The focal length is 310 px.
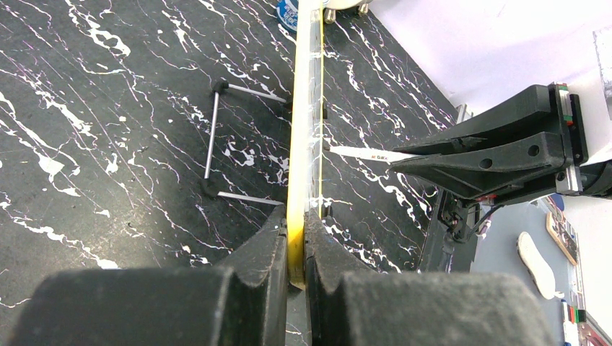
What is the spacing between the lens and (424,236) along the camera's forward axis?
1.759 feet

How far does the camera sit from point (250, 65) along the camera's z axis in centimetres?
45.2

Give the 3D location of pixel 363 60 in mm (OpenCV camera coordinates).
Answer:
(126, -232, 621)

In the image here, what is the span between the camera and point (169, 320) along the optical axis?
3.2 cm

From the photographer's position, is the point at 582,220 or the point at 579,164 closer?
the point at 579,164

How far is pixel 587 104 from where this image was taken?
200 mm

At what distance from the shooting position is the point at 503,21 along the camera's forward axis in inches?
25.01

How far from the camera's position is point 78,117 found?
0.306 metres

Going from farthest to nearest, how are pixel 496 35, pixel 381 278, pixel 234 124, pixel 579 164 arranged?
1. pixel 496 35
2. pixel 234 124
3. pixel 579 164
4. pixel 381 278

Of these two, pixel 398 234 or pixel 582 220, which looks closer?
pixel 398 234

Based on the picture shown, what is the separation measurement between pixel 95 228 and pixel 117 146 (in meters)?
0.086

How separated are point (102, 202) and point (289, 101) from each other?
11.06 inches

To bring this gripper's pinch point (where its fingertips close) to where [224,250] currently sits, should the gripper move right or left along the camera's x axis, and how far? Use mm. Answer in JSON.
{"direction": "left", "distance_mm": 81}

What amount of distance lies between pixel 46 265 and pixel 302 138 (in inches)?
10.34

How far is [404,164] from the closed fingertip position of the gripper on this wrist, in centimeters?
16.1

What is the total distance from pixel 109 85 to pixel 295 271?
325 mm

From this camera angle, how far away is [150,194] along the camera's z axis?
0.319 meters

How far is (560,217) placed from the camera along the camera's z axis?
92.2 cm

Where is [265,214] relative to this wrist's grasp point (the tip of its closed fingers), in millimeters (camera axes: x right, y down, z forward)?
(-40, 29, 235)

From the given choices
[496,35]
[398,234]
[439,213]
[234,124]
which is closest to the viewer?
[234,124]

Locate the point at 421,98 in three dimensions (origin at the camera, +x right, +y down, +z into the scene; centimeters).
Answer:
(27.0, -17.5, 69.6)

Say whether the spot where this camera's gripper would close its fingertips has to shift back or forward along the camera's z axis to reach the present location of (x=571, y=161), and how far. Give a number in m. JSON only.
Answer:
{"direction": "forward", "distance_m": 0.047}

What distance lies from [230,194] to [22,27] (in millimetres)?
265

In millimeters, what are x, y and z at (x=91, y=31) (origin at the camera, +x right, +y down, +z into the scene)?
(-232, -161, 342)

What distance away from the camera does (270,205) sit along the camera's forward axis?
1.287 ft

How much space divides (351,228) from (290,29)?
1.135 ft

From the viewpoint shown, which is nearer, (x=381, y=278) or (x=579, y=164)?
(x=381, y=278)
